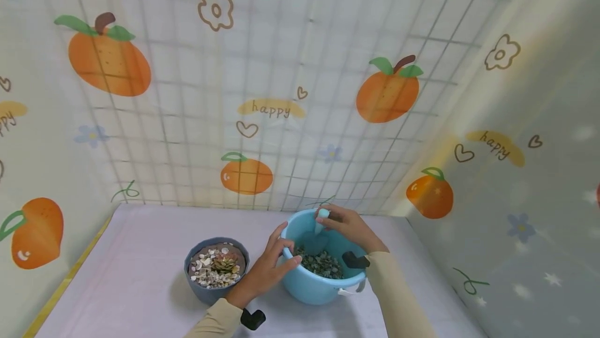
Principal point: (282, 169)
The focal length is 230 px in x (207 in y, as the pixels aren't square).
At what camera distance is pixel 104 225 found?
0.693 metres

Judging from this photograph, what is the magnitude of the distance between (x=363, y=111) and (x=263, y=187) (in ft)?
1.244

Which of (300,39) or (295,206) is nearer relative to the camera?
(300,39)

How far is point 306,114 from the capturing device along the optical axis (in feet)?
1.863

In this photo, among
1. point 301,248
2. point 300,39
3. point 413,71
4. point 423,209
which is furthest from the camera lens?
point 423,209

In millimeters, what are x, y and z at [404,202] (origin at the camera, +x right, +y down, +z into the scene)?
(435, 129, 825)

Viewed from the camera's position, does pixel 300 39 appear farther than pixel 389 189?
No

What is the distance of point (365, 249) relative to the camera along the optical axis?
474mm

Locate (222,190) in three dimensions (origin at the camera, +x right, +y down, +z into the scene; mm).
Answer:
(-193, 74, 743)

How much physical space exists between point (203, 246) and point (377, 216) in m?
0.654

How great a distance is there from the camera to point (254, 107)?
552mm

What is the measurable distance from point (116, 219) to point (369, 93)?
0.813 m

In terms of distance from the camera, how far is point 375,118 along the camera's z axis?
577mm

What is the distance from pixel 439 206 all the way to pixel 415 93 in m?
0.407

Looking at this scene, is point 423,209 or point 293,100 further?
point 423,209

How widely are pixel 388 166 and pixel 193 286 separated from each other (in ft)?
2.034

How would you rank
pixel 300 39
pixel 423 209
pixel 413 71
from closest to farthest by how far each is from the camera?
pixel 300 39
pixel 413 71
pixel 423 209

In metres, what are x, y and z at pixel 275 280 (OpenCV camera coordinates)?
(-0.013, 0.233, 0.441)

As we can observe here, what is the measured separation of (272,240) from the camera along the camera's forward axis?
1.680 ft

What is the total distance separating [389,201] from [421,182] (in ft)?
0.423

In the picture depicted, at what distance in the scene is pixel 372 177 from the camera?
2.374 feet

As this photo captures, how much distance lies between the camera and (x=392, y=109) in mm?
568

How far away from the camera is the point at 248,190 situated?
0.745 metres
